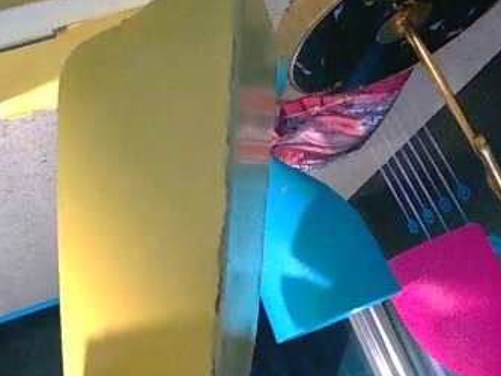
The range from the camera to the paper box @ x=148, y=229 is 8.0 centimetres.
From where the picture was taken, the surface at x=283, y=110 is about 43.5 centimetres away.
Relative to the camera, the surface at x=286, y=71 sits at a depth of 37.7 centimetres.
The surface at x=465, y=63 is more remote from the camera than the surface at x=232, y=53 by 47.7 centimetres.
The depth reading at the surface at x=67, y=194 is 8.8 centimetres.
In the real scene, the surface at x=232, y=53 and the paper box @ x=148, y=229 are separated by 2.6 centimetres, point to point.
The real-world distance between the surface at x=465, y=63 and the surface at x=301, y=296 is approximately 31.6 centimetres.
